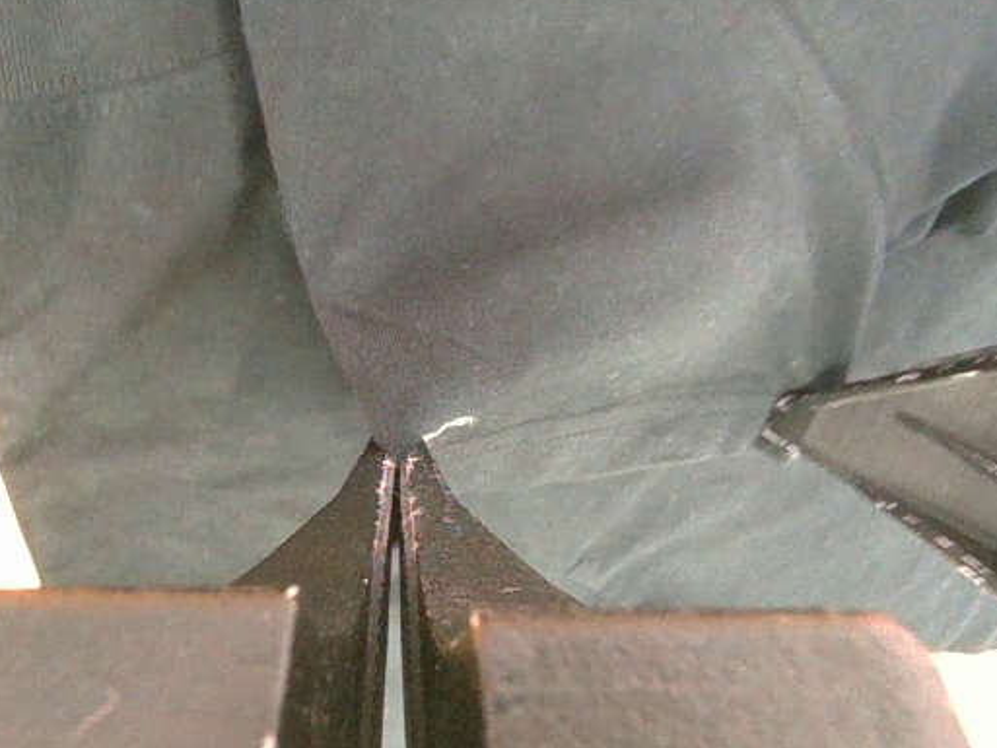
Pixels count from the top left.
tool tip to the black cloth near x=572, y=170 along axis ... 2.5 inches
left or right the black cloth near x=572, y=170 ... right
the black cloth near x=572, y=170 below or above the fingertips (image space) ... above
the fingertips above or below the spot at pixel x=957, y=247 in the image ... below
